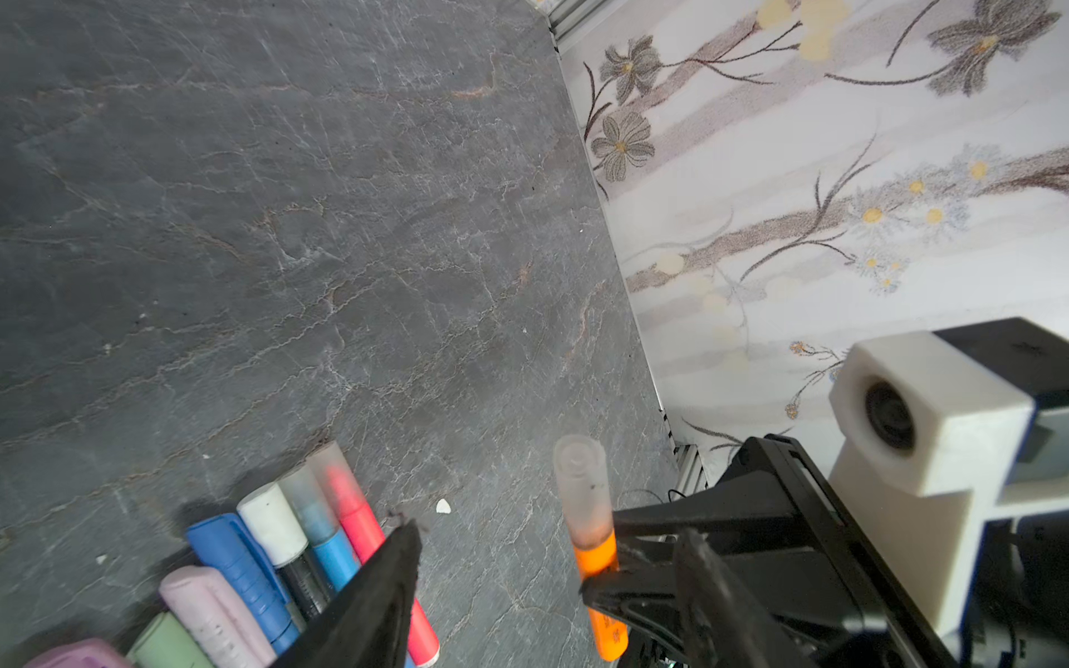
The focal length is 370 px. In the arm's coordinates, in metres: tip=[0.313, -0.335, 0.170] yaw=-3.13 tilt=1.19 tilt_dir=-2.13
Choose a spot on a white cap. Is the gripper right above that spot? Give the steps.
White cap: pixel (265, 511)
Going straight down, the gripper lands at: (292, 527)
Offset right in the picture ~ -0.014 m
Offset up in the picture ~ 0.007 m
Picture right, in the arm's axes = (cos(yaw), sin(yaw)) = (cos(-3.13), sin(-3.13)) = (-1.000, -0.012)
Picture up, in the arm's axes = (-sin(yaw), cos(yaw)) = (0.012, -1.000)
Move = offset right * picture right + offset up * picture up = -0.014 * (-1.000, -0.012) + 0.007 * (0.012, -1.000) = (0.014, -0.007) m
Goal = tip + move = (0.313, -0.335) + (0.014, -0.007) = (0.327, -0.342) m
Length of the move = sqrt(0.014**2 + (-0.007)**2) = 0.016 m
Lined up (within 0.02 m)? 0.016 < 0.02, so yes
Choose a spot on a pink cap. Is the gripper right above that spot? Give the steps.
Pink cap: pixel (206, 604)
Going straight down, the gripper lands at: (292, 527)
Offset right in the picture ~ -0.024 m
Offset up in the picture ~ -0.024 m
Picture right, in the arm's axes = (cos(yaw), sin(yaw)) = (cos(-3.13), sin(-3.13)) = (-1.000, -0.012)
Picture up, in the arm's axes = (-sin(yaw), cos(yaw)) = (0.012, -1.000)
Move = offset right * picture right + offset up * picture up = -0.024 * (-1.000, -0.012) + (-0.024) * (0.012, -1.000) = (0.024, 0.024) m
Goal = tip + move = (0.313, -0.335) + (0.024, 0.024) = (0.337, -0.311) m
Length of the move = sqrt(0.024**2 + 0.024**2) = 0.034 m
Lined up (within 0.02 m)? 0.034 >= 0.02, so no
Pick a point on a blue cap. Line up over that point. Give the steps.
Blue cap: pixel (228, 550)
Going straight down, the gripper lands at: (292, 527)
Offset right in the picture ~ -0.022 m
Offset up in the picture ~ -0.007 m
Picture right, in the arm's axes = (cos(yaw), sin(yaw)) = (cos(-3.13), sin(-3.13)) = (-1.000, -0.012)
Picture up, in the arm's axes = (-sin(yaw), cos(yaw)) = (0.012, -1.000)
Move = offset right * picture right + offset up * picture up = -0.022 * (-1.000, -0.012) + (-0.007) * (0.012, -1.000) = (0.022, 0.007) m
Goal = tip + move = (0.313, -0.335) + (0.022, 0.007) = (0.335, -0.328) m
Length of the move = sqrt(0.022**2 + 0.007**2) = 0.023 m
Already lined up (within 0.02 m)? 0.023 >= 0.02, so no
